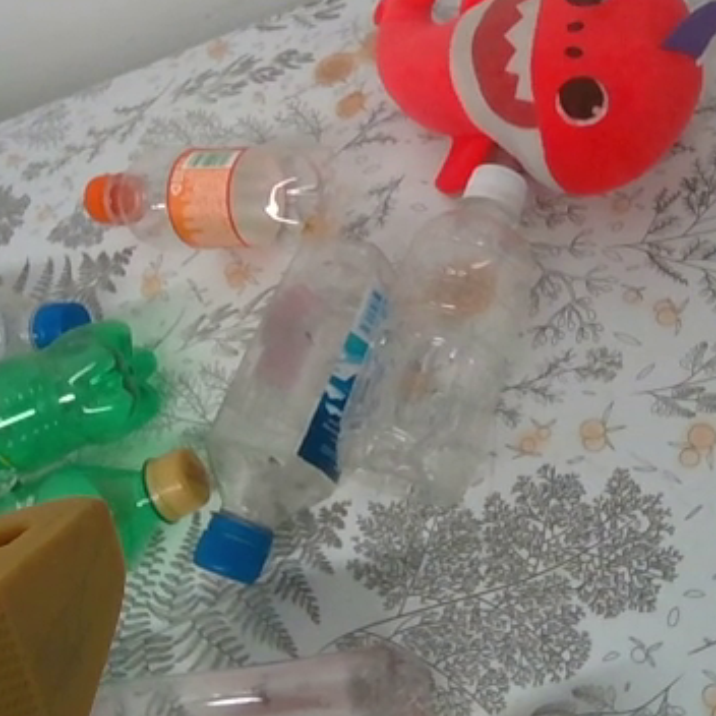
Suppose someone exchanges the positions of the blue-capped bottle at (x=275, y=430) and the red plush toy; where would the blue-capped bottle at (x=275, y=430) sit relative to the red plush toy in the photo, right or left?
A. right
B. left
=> A.
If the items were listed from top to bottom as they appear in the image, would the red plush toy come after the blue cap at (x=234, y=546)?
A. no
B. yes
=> A.
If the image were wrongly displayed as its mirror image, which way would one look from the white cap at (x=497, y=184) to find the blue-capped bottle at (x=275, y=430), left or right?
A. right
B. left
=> A.
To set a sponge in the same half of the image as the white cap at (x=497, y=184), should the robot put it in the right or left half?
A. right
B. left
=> A.
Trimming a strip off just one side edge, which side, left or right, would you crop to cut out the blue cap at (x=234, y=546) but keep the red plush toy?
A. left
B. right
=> A.
